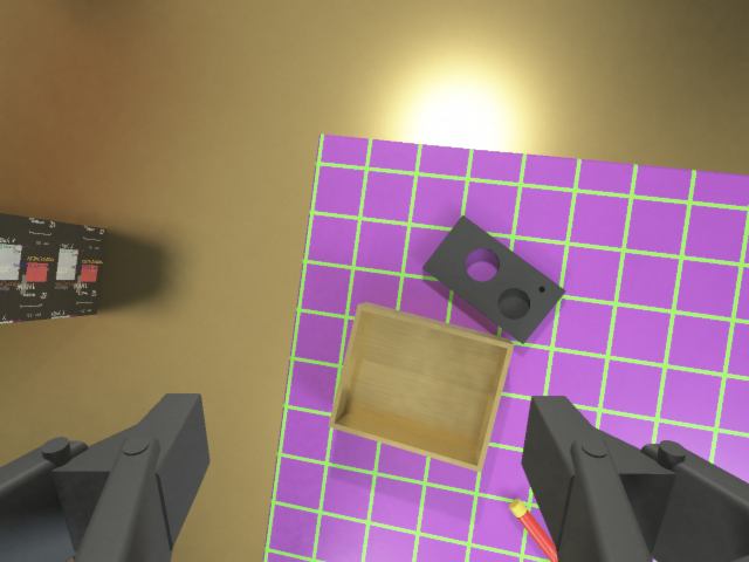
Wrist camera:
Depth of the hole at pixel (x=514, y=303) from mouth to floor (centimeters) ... 0.8
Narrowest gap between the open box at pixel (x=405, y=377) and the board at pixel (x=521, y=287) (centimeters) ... 0.4
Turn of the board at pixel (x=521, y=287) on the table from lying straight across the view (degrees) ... 37
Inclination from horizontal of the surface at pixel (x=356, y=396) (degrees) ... 0
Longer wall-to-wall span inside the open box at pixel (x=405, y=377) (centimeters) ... 13.6
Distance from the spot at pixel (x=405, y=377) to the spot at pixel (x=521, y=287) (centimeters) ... 14.4
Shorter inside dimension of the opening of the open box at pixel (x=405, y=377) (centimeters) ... 10.9
